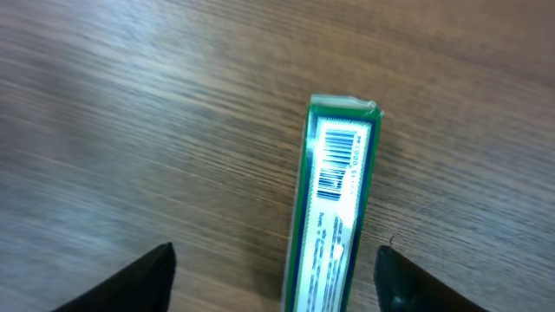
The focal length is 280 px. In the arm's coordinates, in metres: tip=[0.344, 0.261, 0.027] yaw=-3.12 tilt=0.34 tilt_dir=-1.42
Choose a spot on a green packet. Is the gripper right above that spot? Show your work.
Green packet: pixel (343, 118)
Where the gripper would land: (278, 221)
Offset right in the image ≈ 0.021 m
Offset up in the image ≈ 0.048 m
Image right, in the arm's axes = (cos(yaw), sin(yaw)) = (cos(-3.12), sin(-3.12)) = (-1.000, -0.022)
Image up, in the arm's axes = (-sin(yaw), cos(yaw)) = (0.022, -1.000)
Move = offset right × image right + offset up × image up = 0.021 × (-1.000, -0.022) + 0.048 × (0.022, -1.000) = (-0.020, -0.048) m
Goal = tip + move = (0.344, 0.261) + (-0.020, -0.048) = (0.324, 0.213) m
Length of the move = √((-0.020)² + (-0.048)²) = 0.052 m
Lined up (within 0.02 m)? 0.052 ≥ 0.02, so no
